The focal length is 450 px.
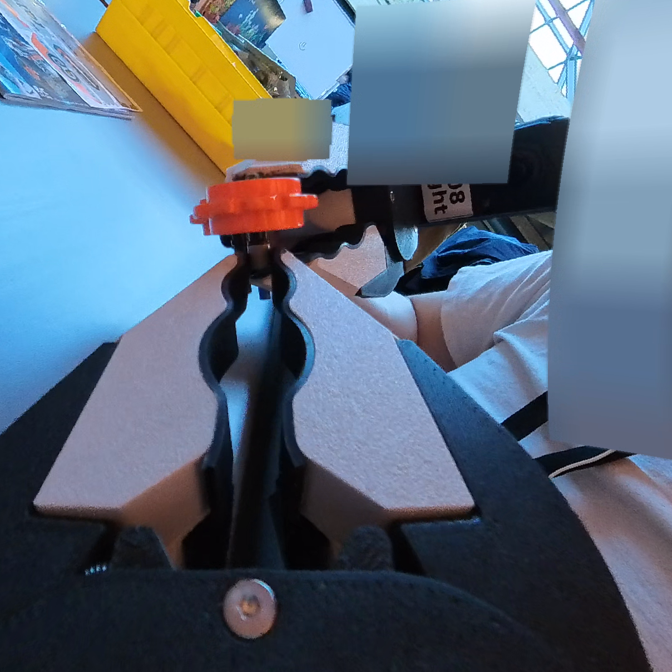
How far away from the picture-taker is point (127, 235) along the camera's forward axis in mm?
277

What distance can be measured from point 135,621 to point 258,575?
14mm

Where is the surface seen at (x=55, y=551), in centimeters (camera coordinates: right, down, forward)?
(-3.7, 2.8, 5.7)

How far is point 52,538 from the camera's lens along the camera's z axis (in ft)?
0.190

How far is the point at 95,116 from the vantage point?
349mm

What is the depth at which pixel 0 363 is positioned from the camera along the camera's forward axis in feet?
0.493

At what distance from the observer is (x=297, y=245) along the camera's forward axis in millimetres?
243

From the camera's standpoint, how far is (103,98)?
373 millimetres

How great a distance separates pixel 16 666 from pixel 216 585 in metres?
0.021

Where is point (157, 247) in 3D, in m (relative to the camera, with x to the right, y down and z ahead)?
(-0.131, -0.066, 0.303)

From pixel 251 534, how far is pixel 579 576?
6.46 inches

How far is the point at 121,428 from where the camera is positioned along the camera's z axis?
2.88 inches

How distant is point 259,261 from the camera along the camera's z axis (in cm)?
13.7

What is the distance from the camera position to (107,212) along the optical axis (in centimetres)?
27.1

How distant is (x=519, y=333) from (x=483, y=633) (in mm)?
347

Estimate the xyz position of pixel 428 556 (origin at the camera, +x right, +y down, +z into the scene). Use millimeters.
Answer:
(11, 28, 64)
